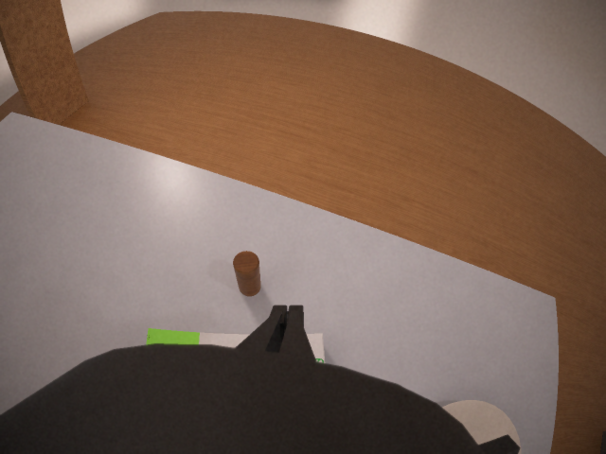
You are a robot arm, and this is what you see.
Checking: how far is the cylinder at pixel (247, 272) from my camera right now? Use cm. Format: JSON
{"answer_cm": 22.4}
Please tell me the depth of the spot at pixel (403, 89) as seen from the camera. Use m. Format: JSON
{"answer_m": 2.355}
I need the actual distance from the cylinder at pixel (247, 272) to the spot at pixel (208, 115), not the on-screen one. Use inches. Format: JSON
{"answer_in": 72.5}
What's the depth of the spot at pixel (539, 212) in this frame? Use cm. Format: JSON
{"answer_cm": 161.0}
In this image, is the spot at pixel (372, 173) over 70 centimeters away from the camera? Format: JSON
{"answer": true}
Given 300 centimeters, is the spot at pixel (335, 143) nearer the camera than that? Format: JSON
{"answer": true}
